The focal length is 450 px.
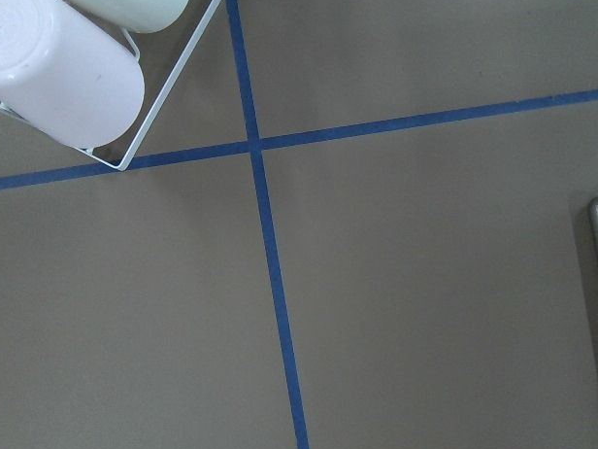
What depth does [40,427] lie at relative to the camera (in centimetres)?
36.9

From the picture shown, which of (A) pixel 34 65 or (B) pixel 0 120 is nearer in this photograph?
(A) pixel 34 65

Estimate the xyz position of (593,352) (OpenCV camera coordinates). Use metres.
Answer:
(0.261, 0.113, 0.394)

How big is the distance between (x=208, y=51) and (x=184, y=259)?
17.6cm

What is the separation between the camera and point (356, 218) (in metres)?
0.386

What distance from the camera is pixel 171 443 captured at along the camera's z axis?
37.4 cm

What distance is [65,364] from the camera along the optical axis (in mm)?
371

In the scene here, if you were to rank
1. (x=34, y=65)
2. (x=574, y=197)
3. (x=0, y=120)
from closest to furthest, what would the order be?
(x=34, y=65) → (x=0, y=120) → (x=574, y=197)

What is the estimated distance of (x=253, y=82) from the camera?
15.13 inches

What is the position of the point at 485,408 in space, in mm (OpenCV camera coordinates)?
(163, 160, 389)

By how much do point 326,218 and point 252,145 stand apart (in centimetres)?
8.8

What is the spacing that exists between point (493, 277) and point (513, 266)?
0.020 metres

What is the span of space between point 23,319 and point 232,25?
298mm

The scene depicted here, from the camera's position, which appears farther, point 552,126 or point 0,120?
point 552,126

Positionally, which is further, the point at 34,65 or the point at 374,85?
the point at 374,85

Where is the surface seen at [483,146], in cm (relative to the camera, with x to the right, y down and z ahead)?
(16.1, -6.8, 39.3)

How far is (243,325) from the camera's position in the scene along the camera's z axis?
0.379 m

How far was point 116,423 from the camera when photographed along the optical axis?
14.65 inches

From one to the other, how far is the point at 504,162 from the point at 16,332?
0.435 metres

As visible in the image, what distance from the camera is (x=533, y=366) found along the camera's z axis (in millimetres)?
391

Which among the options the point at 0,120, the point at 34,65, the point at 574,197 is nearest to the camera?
the point at 34,65

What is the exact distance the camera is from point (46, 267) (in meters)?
0.372

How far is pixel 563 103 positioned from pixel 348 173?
0.665 feet
